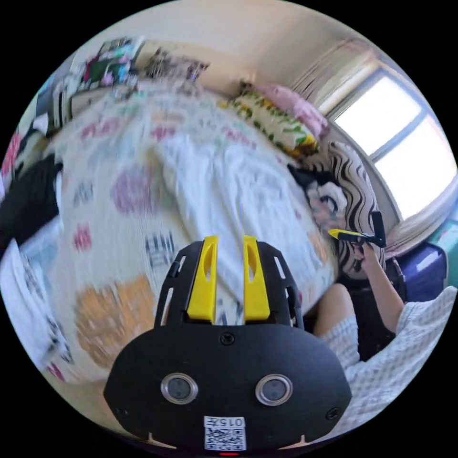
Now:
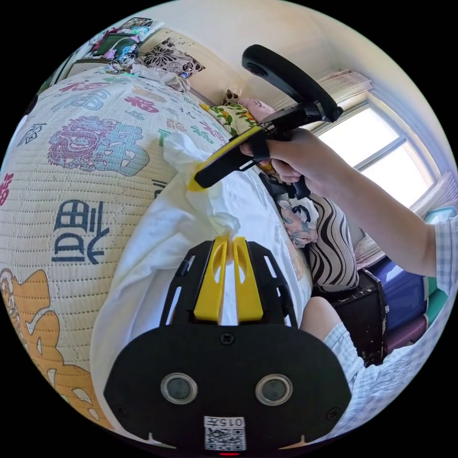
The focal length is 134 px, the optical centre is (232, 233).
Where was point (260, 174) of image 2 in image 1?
[288, 165]
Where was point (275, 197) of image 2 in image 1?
[305, 187]
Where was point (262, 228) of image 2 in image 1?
[281, 224]
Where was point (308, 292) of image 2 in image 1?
[330, 278]
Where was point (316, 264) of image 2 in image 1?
[343, 251]
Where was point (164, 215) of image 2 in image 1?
[207, 233]
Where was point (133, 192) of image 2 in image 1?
[186, 222]
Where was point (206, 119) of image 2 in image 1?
[226, 122]
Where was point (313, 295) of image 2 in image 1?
[336, 281]
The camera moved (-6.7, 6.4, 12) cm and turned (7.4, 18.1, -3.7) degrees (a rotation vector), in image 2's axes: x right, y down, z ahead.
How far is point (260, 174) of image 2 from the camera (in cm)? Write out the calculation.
In image 1: (288, 165)
Lens distortion: too large to triangulate
Depth by eye ~ 93.5 cm
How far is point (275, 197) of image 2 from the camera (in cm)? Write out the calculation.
In image 1: (305, 187)
Lens distortion: too large to triangulate
Depth by eye ~ 89.4 cm
